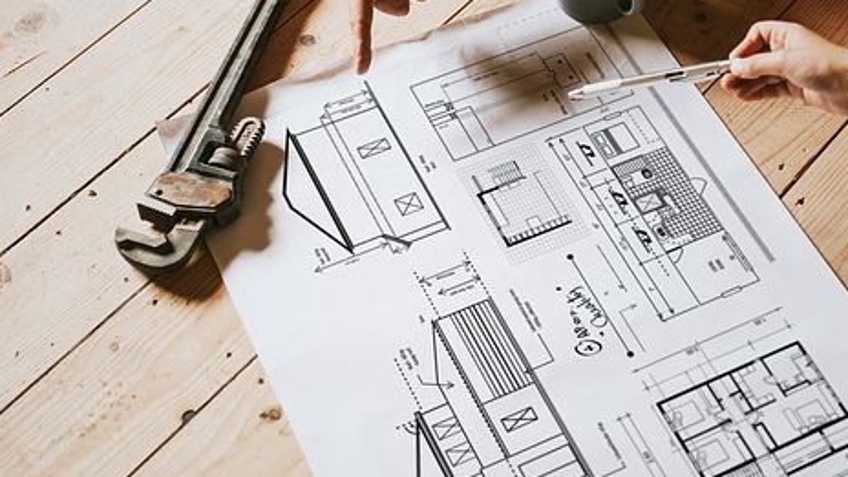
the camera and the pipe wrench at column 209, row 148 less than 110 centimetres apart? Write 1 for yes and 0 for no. 0
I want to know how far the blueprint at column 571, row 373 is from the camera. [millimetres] 1413 millimetres
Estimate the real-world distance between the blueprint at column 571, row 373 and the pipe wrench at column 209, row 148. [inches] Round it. 14 inches
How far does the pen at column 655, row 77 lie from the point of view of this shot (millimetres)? 1528 millimetres
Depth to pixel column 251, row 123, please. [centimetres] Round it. 152 centimetres
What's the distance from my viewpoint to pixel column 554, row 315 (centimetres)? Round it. 144 centimetres
